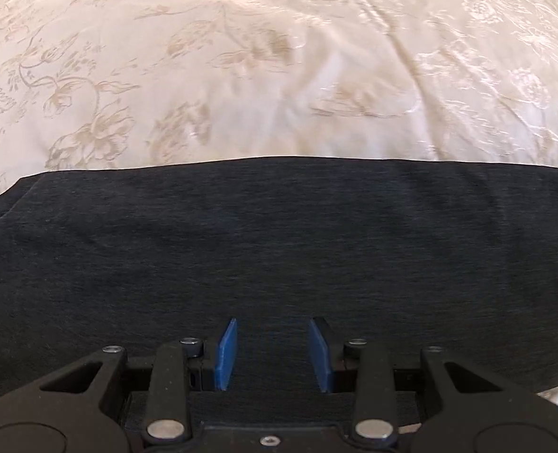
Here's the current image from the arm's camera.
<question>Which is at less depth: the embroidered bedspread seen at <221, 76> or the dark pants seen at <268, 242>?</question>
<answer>dark pants</answer>
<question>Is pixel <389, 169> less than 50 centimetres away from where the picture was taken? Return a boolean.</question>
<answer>true</answer>
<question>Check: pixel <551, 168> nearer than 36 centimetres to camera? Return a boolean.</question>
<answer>true</answer>
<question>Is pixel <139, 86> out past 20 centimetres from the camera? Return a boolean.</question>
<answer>true</answer>
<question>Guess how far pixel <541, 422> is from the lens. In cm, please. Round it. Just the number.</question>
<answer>5</answer>
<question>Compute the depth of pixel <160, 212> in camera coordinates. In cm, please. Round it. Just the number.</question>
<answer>21</answer>
